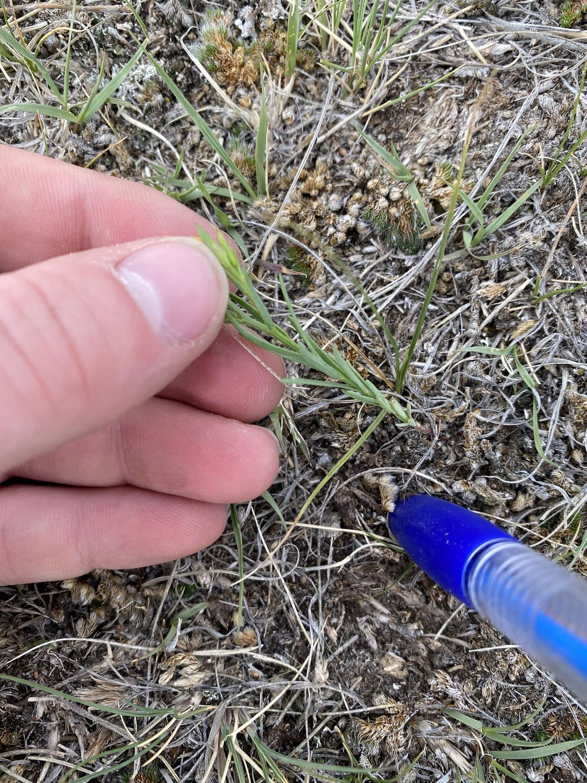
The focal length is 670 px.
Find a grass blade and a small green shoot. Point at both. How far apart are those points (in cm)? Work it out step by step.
Grass blade: at (203, 127), depth: about 14.1 cm
Small green shoot: at (289, 346), depth: about 11.6 cm
Difference in the image plane: about 5.1 cm
Depth difference = 14.1 - 11.6 = 2.5 cm
Straight-line distance = sqrt(difference in the image plane^2 + depth difference^2) = sqrt(5.1^2 + 2.5^2) = 5.7 cm
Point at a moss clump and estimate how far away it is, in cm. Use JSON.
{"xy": [394, 224], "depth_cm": 14.9}
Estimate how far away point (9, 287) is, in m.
0.104
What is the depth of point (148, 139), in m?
0.157
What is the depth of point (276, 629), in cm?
15.1
